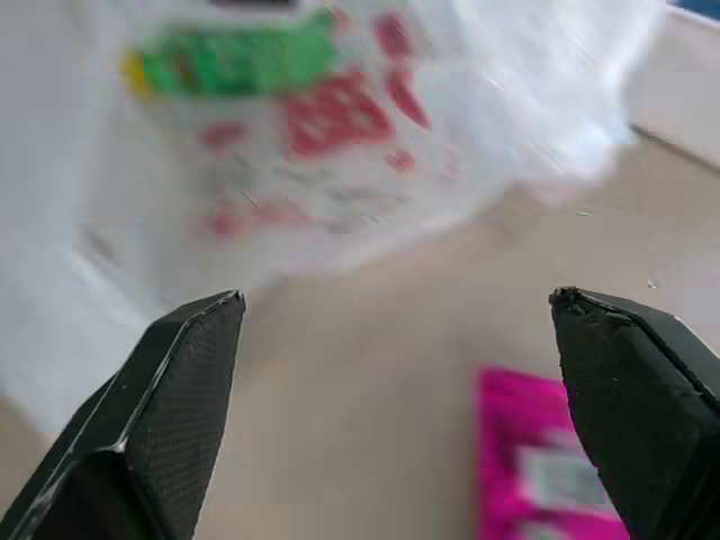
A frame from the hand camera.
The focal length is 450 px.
What's the range from the camera to pixel column 618, row 491?
0.074 m.

How far off is pixel column 188, row 341 from whoever took this picture?
0.073 m.

How far back from the lens is pixel column 177, row 486?
0.066 m.

How far apart, point to point, are pixel column 188, row 341 and pixel column 669, row 352?
0.075 m.

Depth estimate for pixel column 659, row 372, please.
0.065 m.

At what distance from the camera does pixel column 669, row 352 appear?
0.067 m.

Where along the depth axis is pixel column 189, row 487, counting from the camera?
0.070 m.

